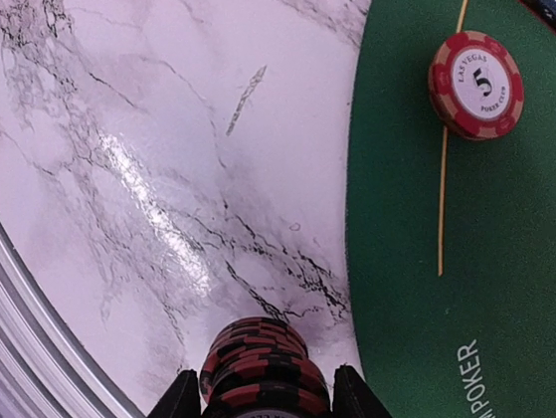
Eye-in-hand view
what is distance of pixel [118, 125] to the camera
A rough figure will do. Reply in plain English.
Approximately 118 millimeters.
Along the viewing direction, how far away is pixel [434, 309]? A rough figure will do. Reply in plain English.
The depth is 125 millimeters.
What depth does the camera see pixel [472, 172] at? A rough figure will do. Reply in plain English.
Pixel [472, 172] sits about 119 millimeters away.
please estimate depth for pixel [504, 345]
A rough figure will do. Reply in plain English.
Looks like 128 millimeters.
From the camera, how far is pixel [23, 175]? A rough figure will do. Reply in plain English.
120 millimeters, roughly.
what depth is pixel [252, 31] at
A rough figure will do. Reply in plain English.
Its depth is about 114 millimeters.
